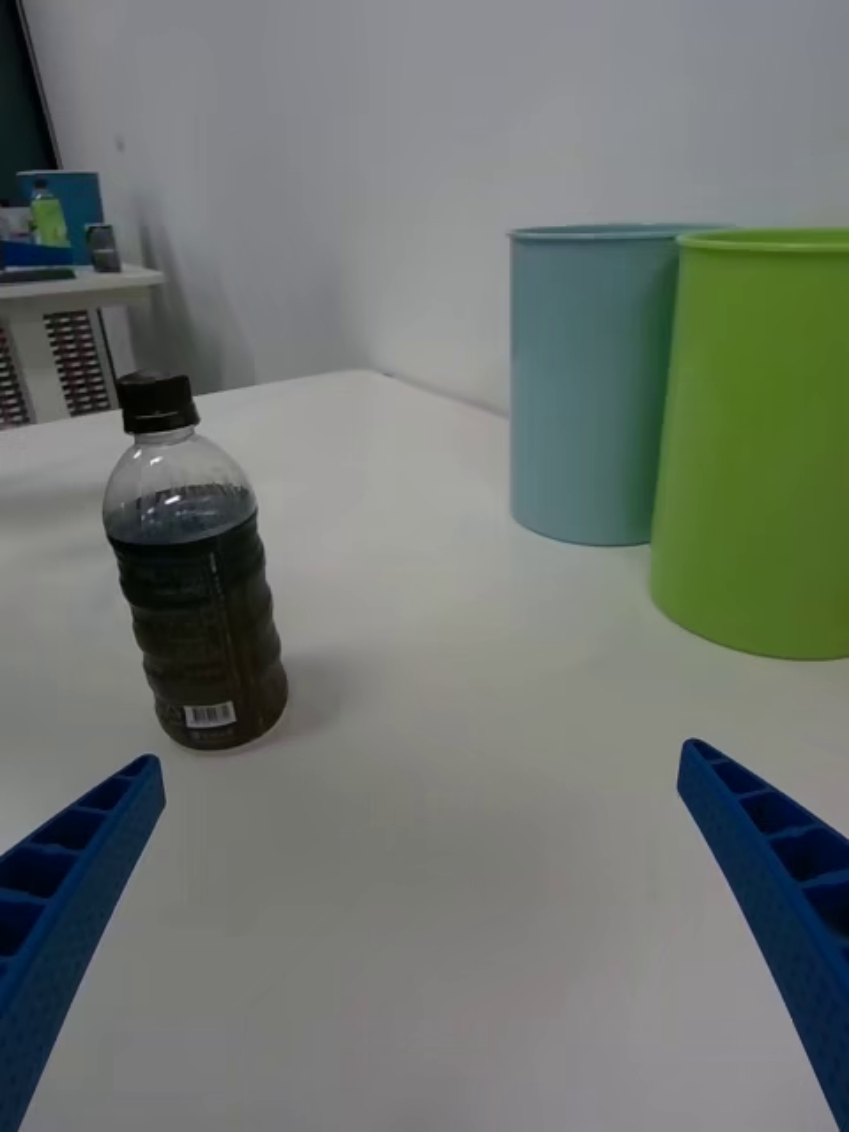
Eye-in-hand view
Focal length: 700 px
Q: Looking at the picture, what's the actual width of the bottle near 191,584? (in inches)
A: 2.5 in
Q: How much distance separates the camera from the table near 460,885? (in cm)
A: 27.8 cm
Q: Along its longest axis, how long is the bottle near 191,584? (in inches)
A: 7.3 in
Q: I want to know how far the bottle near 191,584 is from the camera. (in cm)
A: 30.3 cm
